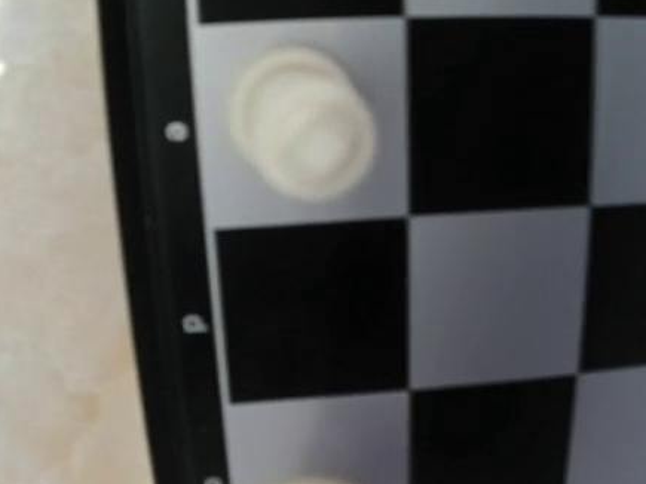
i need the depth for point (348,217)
12.1 centimeters
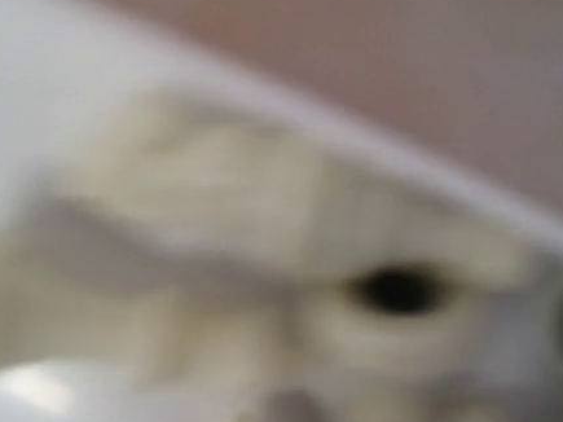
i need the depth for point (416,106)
8.2 centimeters
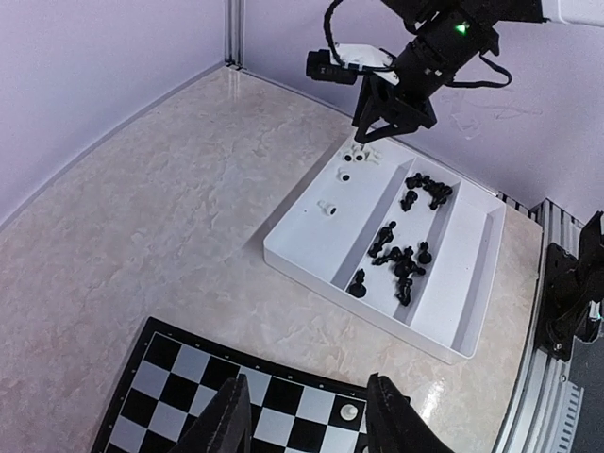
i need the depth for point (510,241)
45.4 centimeters
